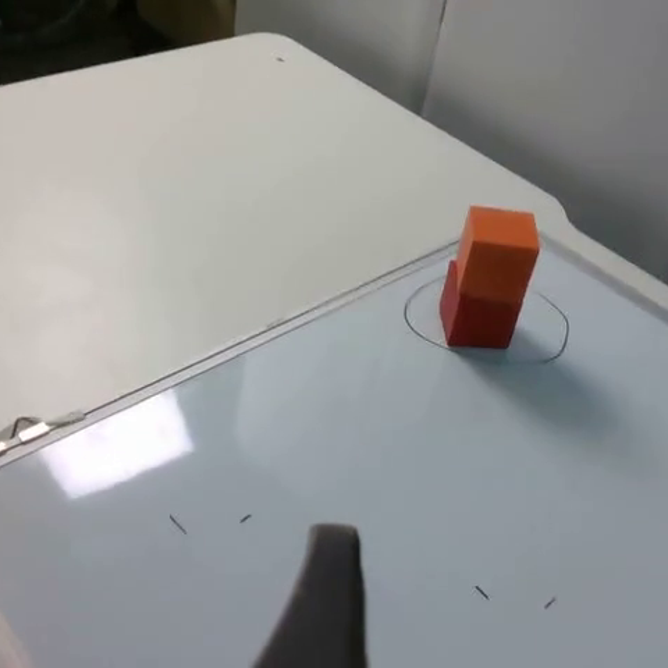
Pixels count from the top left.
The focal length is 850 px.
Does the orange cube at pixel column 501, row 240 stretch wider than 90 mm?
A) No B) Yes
A
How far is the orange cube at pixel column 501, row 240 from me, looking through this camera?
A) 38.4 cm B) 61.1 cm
B
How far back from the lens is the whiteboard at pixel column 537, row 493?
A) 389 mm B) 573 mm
B
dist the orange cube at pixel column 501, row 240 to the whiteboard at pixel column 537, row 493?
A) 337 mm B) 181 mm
B
